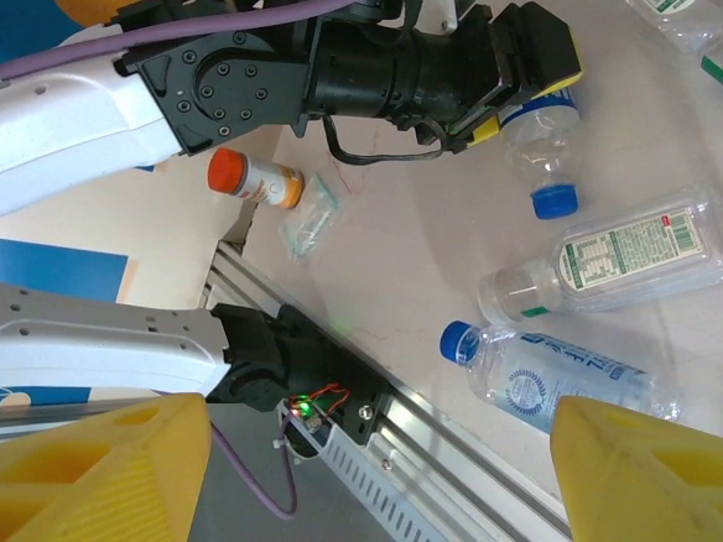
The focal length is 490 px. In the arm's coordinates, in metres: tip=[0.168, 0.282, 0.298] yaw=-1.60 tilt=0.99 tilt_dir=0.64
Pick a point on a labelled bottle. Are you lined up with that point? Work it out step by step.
Labelled bottle: at (671, 245)
Spot straight below the gripper: (705, 385)
Error right in the picture ≈ 0.006 m, ignoring height (the point only appears left of the landing spot because of the viewpoint)
Error up in the picture ≈ 0.075 m
Picture right, in the arm's axes = (cos(yaw), sin(yaw)) = (cos(-1.60), sin(-1.60)) = (-0.029, -1.000)
Picture up, in the arm's axes = (-sin(yaw), cos(yaw)) = (1.000, -0.029)
Move = error right × picture right + error up × picture up = 0.006 × (-0.029, -1.000) + 0.075 × (1.000, -0.029) = (0.075, -0.008) m
Goal = tip + move = (0.168, 0.282) + (0.075, -0.008) = (0.243, 0.274) m
Length of the move = √(0.075² + (-0.008)²) = 0.075 m
Lined up (within 0.02 m)? 0.075 ≥ 0.02, so no
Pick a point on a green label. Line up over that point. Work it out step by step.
Green label: at (707, 64)
Spot straight below the gripper: (705, 385)
Error right in the picture ≈ 0.035 m
Error up in the picture ≈ 0.186 m
Picture right, in the arm's axes = (cos(yaw), sin(yaw)) = (cos(-1.60), sin(-1.60)) = (-0.029, -1.000)
Picture up, in the arm's axes = (-sin(yaw), cos(yaw)) = (1.000, -0.029)
Move = error right × picture right + error up × picture up = 0.035 × (-0.029, -1.000) + 0.186 × (1.000, -0.029) = (0.185, -0.040) m
Goal = tip + move = (0.168, 0.282) + (0.185, -0.040) = (0.353, 0.242) m
Length of the move = √(0.185² + (-0.040)²) = 0.189 m
Lined up already (within 0.02 m)? 0.189 ≥ 0.02, so no
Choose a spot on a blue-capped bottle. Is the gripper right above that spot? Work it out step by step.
Blue-capped bottle: at (520, 371)
Spot straight below the gripper: (705, 385)
Error right in the picture ≈ -0.092 m
Error up in the picture ≈ 0.008 m
Picture right, in the arm's axes = (cos(yaw), sin(yaw)) = (cos(-1.60), sin(-1.60)) = (-0.029, -1.000)
Picture up, in the arm's axes = (-sin(yaw), cos(yaw)) = (1.000, -0.029)
Move = error right × picture right + error up × picture up = -0.092 × (-0.029, -1.000) + 0.008 × (1.000, -0.029) = (0.011, 0.092) m
Goal = tip + move = (0.168, 0.282) + (0.011, 0.092) = (0.179, 0.374) m
Length of the move = √(0.011² + 0.092²) = 0.093 m
Lined up (within 0.02 m)? 0.093 ≥ 0.02, so no
